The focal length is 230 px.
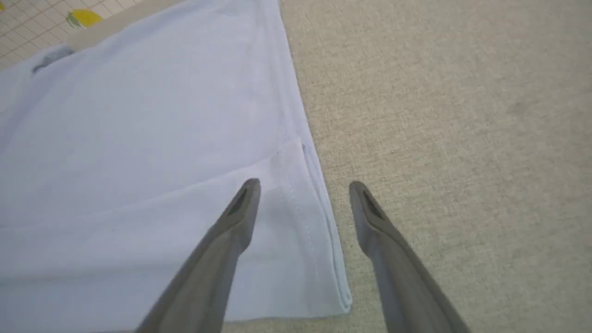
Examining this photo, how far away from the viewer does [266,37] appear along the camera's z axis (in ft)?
0.622

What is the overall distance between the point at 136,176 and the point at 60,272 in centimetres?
8.2

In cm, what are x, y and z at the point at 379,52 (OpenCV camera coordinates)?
(6.0, -8.1, 16.2)

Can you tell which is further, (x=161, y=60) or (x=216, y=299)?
(x=161, y=60)

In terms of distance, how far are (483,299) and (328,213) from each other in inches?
3.21

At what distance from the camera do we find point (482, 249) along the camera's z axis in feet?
0.360

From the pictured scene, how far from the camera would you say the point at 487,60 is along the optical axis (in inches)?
5.67

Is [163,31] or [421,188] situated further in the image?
[163,31]

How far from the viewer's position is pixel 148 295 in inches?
5.35

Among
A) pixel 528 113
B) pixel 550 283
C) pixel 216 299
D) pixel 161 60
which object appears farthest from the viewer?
pixel 161 60

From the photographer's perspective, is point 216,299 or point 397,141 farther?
point 397,141

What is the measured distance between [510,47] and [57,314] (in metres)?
0.353

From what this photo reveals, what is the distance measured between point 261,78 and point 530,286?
19.5cm

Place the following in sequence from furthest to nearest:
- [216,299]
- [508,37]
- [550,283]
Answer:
1. [508,37]
2. [550,283]
3. [216,299]

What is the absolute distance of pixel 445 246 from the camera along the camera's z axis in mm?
113

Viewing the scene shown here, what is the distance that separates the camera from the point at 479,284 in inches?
4.15

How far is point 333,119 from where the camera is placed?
0.150 metres

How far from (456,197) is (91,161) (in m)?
0.264

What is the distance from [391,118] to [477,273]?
0.304ft

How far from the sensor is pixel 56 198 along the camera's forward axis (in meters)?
0.176

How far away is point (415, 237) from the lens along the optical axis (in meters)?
0.118

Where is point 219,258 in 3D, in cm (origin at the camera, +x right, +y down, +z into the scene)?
(-2.3, 2.8, 6.9)

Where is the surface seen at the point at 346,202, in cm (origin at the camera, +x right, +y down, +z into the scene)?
(2.9, 2.1, 13.1)
